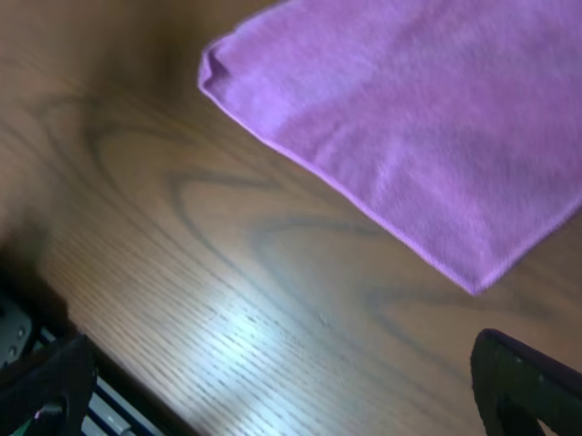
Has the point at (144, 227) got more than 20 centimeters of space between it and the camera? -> yep
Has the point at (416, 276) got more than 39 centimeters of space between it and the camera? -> nope
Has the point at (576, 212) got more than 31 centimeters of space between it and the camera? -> nope
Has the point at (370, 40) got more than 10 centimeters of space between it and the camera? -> yep
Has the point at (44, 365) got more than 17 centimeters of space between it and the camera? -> nope
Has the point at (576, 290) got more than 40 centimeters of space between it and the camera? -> nope
